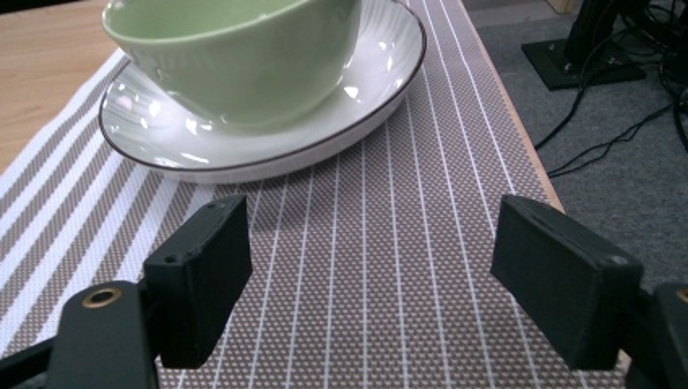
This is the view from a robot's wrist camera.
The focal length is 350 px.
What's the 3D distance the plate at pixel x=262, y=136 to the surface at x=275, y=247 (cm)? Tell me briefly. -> Roughly 6.6cm.
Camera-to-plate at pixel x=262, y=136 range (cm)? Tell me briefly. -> Estimated at 18.8cm.
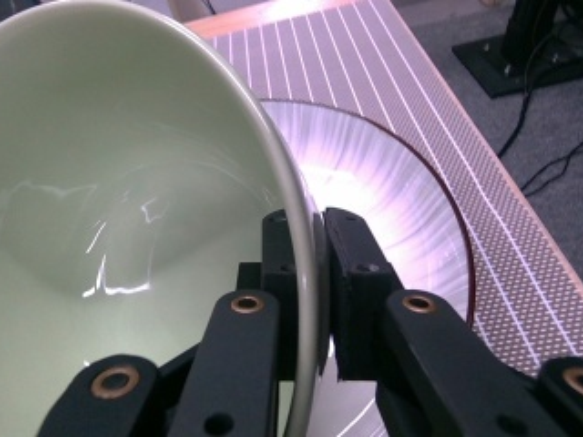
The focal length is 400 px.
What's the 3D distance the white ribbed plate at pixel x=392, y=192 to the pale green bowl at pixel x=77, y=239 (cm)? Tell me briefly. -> Roughly 13.7cm.
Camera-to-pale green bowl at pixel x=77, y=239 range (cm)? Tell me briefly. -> Estimated at 16.9cm.
